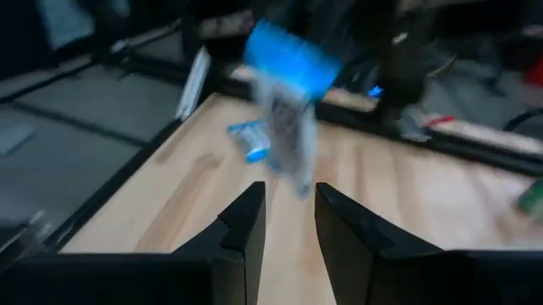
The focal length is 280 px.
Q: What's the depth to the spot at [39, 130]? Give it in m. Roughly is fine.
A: about 1.63 meters
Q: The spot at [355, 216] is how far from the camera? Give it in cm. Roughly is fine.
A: about 8 centimeters
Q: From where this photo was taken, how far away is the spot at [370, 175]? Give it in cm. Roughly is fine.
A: about 45 centimeters
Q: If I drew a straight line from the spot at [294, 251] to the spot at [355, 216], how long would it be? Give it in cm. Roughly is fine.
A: about 26 centimeters
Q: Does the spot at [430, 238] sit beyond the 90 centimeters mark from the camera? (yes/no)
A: no
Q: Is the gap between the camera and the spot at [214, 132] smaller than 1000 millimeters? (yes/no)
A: yes
